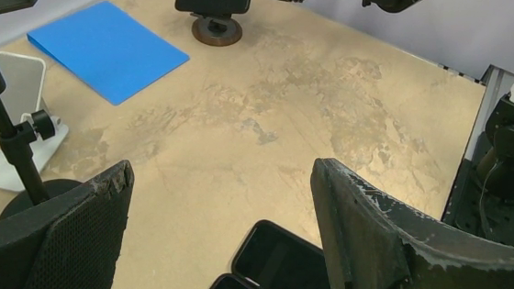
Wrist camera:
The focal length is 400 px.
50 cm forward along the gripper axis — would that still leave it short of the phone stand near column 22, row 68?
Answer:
Nope.
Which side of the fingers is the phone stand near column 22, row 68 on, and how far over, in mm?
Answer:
left 256
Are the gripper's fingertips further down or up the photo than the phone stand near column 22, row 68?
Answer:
Down.
